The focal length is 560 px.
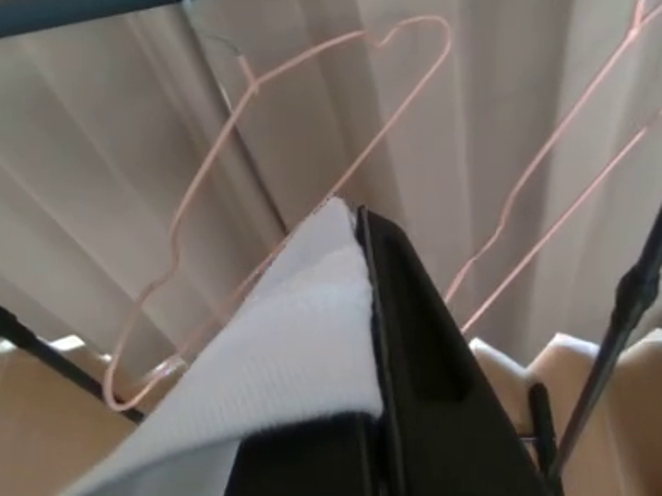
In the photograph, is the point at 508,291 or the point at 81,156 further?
the point at 508,291

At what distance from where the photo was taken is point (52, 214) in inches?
33.84

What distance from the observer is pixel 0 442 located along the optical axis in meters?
1.551

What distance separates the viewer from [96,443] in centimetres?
148.4

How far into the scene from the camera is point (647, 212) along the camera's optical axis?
906 millimetres

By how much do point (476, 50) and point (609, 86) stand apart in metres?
0.190

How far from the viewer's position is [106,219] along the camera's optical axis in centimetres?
87.4

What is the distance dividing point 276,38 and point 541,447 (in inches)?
41.43

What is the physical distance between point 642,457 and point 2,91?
135.3 centimetres

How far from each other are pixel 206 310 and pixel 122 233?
0.275 m

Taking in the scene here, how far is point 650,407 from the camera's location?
124.7 centimetres

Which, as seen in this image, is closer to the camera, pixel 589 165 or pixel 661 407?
pixel 589 165

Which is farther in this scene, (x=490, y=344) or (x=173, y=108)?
(x=490, y=344)

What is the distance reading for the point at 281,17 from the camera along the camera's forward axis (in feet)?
1.915

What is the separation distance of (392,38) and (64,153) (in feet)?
1.536

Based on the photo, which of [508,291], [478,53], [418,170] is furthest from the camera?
[508,291]

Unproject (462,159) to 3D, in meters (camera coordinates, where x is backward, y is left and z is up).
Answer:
(-0.784, -0.185, 0.123)

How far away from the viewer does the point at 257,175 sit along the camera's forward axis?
0.788 metres

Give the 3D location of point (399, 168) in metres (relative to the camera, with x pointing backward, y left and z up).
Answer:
(-0.794, -0.097, 0.113)

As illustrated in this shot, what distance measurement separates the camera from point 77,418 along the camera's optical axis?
154.8 cm

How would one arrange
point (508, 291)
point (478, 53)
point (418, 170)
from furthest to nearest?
point (508, 291), point (418, 170), point (478, 53)

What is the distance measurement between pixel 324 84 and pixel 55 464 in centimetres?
135.9

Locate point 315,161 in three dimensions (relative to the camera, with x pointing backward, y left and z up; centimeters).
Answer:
(-77.5, 2.1, 12.0)
